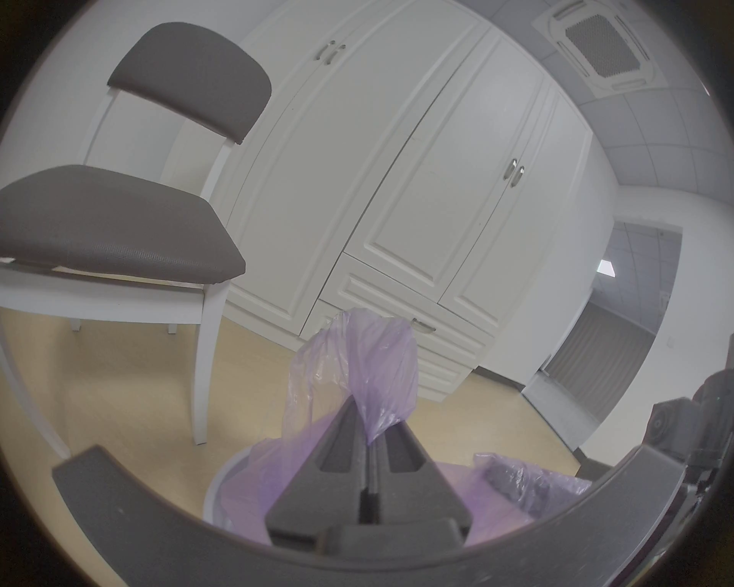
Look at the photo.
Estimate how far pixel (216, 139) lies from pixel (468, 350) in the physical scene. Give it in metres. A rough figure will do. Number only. 1.29
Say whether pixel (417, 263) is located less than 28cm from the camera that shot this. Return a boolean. False
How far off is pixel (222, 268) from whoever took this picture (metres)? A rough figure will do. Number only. 0.17
